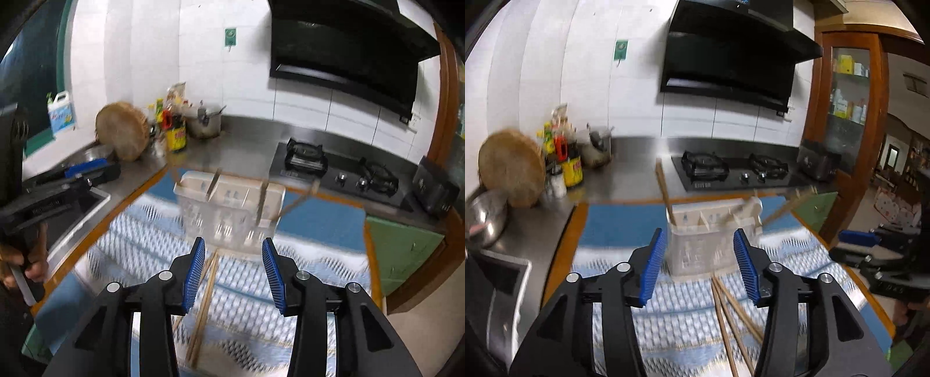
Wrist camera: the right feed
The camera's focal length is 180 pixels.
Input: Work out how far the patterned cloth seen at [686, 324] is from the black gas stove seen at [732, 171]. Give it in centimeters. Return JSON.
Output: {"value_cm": 82.5}
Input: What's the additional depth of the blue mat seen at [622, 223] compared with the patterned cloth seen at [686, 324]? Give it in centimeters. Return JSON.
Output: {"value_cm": 20.7}
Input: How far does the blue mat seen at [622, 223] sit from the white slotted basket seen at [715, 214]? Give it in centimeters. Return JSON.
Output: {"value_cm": 26.7}
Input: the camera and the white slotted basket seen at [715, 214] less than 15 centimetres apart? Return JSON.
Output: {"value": false}
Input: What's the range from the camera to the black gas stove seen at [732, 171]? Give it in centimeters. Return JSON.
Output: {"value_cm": 97.3}
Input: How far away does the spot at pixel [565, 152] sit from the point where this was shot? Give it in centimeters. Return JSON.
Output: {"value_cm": 55.5}
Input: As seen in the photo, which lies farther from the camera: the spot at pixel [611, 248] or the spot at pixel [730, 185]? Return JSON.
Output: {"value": "spot at pixel [730, 185]"}
